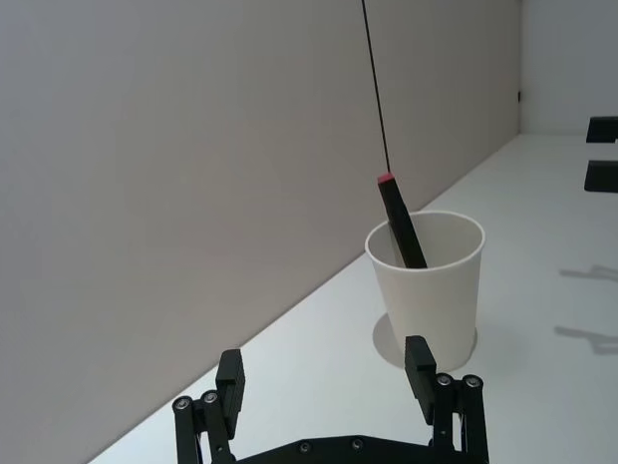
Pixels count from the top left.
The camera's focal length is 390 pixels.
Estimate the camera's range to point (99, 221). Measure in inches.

The depth is 11.6 in.

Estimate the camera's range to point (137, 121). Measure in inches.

The depth is 11.8 in.

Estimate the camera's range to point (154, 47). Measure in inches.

The depth is 11.7 in.

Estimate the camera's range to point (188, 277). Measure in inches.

The depth is 14.0 in.

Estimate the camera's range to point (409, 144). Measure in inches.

The depth is 21.3 in.

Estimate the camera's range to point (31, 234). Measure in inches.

The depth is 10.5 in.

